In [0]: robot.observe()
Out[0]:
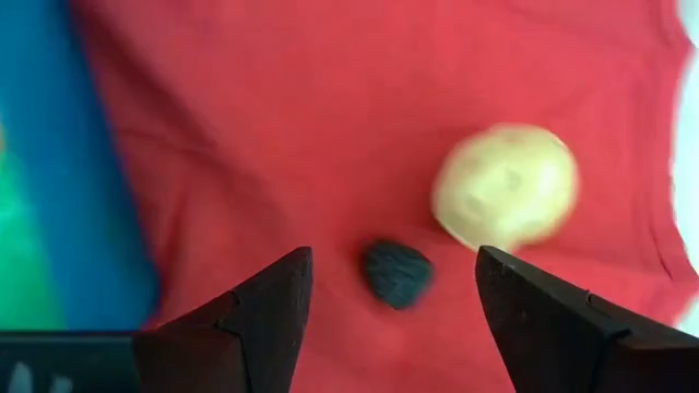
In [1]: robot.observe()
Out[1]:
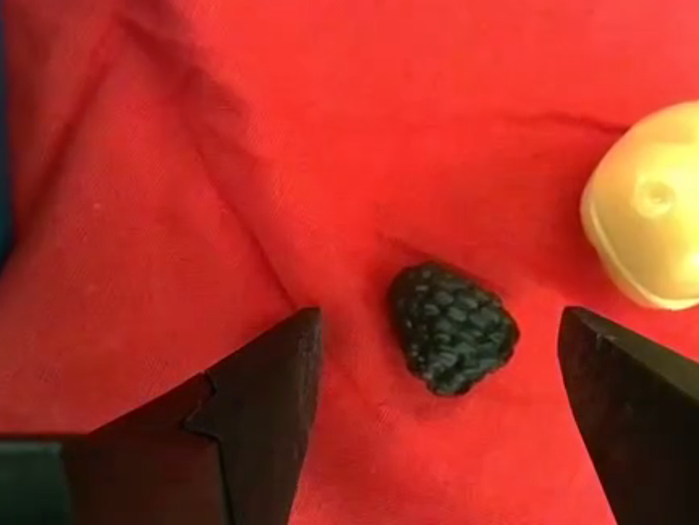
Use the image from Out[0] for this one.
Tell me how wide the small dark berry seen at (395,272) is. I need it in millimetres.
29 mm
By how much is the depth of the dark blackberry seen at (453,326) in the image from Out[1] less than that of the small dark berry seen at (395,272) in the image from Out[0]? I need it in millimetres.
27 mm
